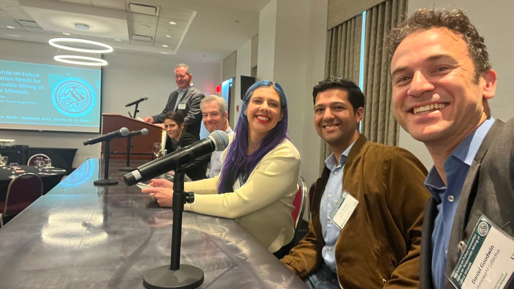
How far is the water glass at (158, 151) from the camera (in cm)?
304.7
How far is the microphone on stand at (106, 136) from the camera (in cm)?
199.8
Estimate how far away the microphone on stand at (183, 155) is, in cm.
87.4
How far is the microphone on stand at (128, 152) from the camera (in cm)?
259.6
